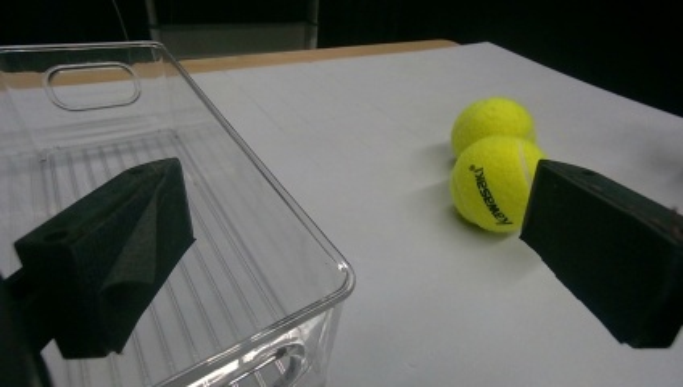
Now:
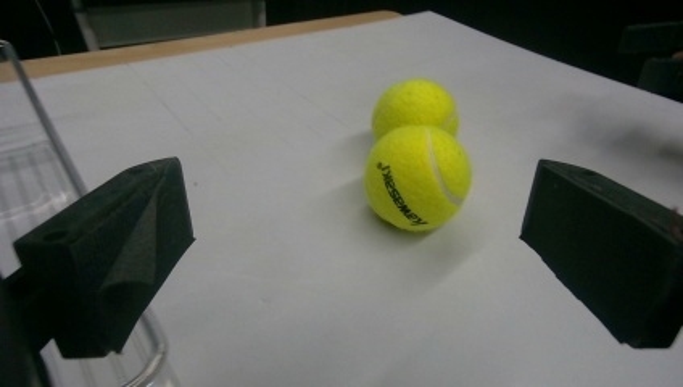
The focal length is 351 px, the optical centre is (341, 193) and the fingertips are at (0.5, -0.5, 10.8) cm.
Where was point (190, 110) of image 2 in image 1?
[281, 113]
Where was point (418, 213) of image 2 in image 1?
[505, 213]
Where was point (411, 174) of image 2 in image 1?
[504, 177]
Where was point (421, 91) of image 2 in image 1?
[504, 107]
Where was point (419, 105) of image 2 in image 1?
[503, 120]
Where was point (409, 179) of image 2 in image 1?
[502, 181]
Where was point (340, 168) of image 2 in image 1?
[420, 173]
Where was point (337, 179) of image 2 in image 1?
[418, 183]
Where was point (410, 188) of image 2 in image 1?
[501, 189]
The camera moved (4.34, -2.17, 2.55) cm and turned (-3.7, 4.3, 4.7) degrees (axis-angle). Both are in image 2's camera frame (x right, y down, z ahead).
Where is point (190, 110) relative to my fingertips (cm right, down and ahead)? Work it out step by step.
In image 1: (281, 113)
Lens distortion: small
Without the rotation = (281, 113) rotated by (3.7, -4.3, -4.7) degrees = (245, 94)
Parallax in x = 245 − 190 = 55 px
Pixels from centre = 245 − 341 = -96 px
Depth = (focal length × move right − pixels from centre × move ahead) ÷ parallax = (351 × 4.34 − (-96) × 2.55) ÷ 55 = (1523.34 − (-244.8)) ÷ 55 = 1768.14 ÷ 55 = 32.1 cm
Right of the camera ≈ -13.9 cm
Down from the camera ≈ -7.7 cm
Offset = (right, down, depth) − fingertips = (-13.9, -7.7, 32.1) − (0.5, -0.5, 10.8) = (-14.4, -7.2, 21.3) cm
Between the fingers? no
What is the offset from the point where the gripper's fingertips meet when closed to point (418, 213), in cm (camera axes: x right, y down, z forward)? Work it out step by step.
In image 1: (505, 213)
Lens distortion: small
Without the rotation = (505, 213) rotated by (3.7, -4.3, -4.7) degrees = (474, 178)
Parallax in x = 474 − 418 = 56 px
Pixels from centre = 474 − 341 = 133 px
Depth = (focal length × move right − pixels from centre × move ahead) ÷ parallax = (351 × 4.34 − 133 × 2.55) ÷ 56 = (1523.34 − 339.15) ÷ 56 = 1184.19 ÷ 56 = 21.1 cm
Right of the camera = (x − centre x) × depth ÷ focal length = (418 − 341) × 21.1 ÷ 351 = 4.6 cm
Down from the camera = (y − centre y) × depth ÷ focal length = (213 − 193) × 21.1 ÷ 351 = 1.2 cm
Offset = (right, down, depth) − fingertips = (4.6, 1.2, 21.1) − (0.5, -0.5, 10.8) = (4.1, 1.7, 10.3) cm
Between the fingers? no
